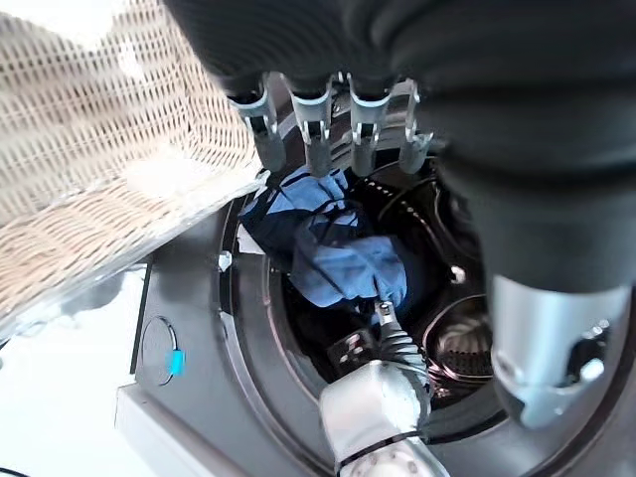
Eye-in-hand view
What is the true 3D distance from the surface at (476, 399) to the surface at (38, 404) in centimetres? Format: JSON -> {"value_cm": 66.2}
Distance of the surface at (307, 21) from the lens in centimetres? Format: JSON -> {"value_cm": 6.1}
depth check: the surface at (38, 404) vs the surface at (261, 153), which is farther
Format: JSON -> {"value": "surface at (38, 404)"}
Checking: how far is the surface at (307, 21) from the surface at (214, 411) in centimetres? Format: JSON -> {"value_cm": 54.1}
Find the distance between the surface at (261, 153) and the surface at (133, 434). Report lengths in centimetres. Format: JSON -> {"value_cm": 65.3}
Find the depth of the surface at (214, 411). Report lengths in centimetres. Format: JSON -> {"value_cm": 48.8}
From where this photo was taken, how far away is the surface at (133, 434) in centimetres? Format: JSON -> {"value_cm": 58.0}
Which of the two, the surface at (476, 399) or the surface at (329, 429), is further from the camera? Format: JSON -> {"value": "surface at (476, 399)"}
